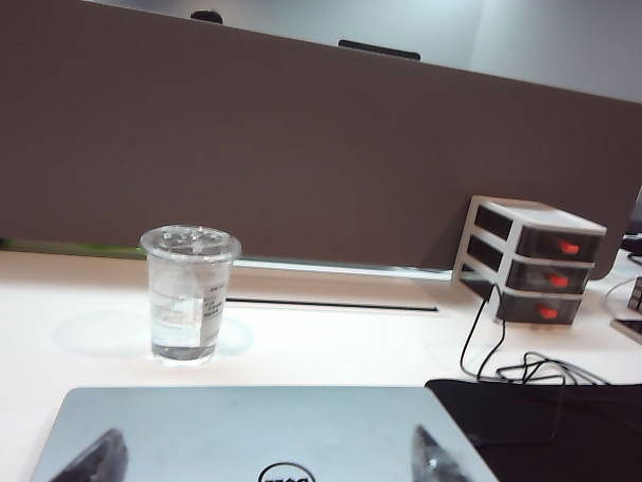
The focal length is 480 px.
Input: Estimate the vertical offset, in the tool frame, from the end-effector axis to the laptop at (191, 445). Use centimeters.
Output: Shift 21.5 cm down.
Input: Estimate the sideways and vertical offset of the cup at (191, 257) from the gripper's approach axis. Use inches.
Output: It's 4.2 in to the left and 5.4 in down in the gripper's frame.
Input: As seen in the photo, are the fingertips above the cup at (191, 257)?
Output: No.
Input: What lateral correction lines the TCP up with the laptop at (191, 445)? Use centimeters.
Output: Looks like 8.2 cm to the left.
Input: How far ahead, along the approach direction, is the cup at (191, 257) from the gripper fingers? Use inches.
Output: 12.6 in forward.
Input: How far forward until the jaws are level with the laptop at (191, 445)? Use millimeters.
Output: I'd say 176 mm.
